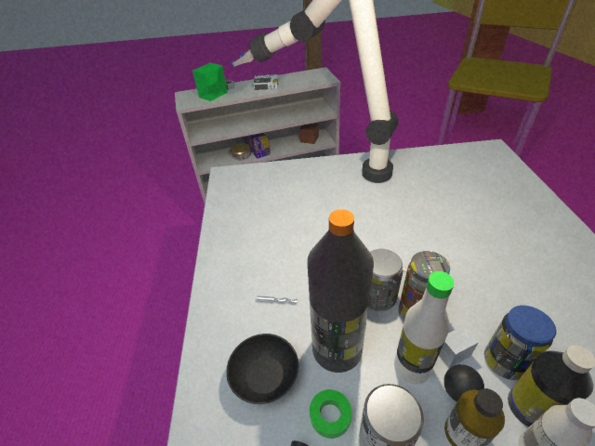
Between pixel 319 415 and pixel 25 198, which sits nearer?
pixel 319 415

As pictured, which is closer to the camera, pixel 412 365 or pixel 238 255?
pixel 412 365

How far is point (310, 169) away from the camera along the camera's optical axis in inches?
41.17

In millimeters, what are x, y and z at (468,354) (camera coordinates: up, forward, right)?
(-218, 600, 282)

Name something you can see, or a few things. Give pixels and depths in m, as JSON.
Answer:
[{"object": "jar", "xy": [385, 280], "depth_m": 0.624}, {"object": "bottle", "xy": [475, 418], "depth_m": 0.457}]

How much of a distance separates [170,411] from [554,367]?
3.639 ft

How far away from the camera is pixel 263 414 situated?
56.6 cm

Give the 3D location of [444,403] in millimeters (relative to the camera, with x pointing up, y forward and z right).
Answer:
(-280, 562, 228)

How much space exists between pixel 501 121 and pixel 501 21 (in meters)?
0.72

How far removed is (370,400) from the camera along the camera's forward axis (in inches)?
18.39

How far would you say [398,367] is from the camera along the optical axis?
58.8 centimetres

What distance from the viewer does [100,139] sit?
2536 mm

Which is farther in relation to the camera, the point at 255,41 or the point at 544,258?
the point at 255,41

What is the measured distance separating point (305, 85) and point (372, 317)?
3.197 feet

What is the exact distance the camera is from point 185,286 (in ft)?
5.06

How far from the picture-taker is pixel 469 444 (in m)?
0.49

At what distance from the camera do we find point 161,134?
254.4cm

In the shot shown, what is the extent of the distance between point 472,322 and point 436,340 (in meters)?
0.21
